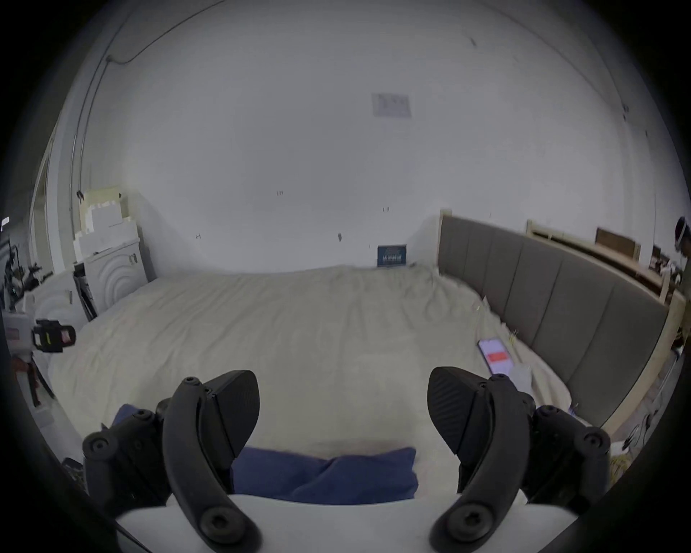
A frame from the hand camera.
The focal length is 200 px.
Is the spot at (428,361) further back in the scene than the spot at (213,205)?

No

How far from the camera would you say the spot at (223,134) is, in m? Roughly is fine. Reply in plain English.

0.93 m or so.

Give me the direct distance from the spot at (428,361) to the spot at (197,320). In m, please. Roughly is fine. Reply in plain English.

I get 0.81 m.

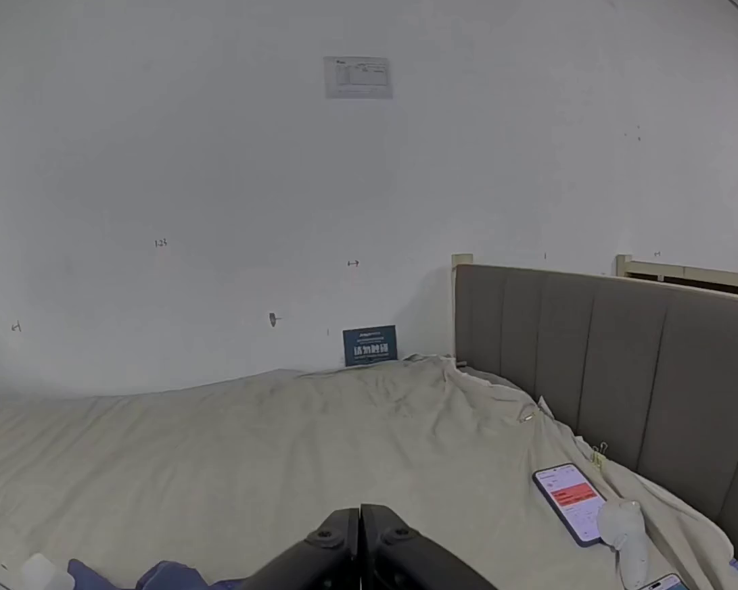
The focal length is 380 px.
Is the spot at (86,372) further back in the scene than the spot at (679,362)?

Yes

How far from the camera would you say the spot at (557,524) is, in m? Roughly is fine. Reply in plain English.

0.41 m or so.

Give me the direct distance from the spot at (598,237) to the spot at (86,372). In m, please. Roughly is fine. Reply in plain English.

I get 2.03 m.

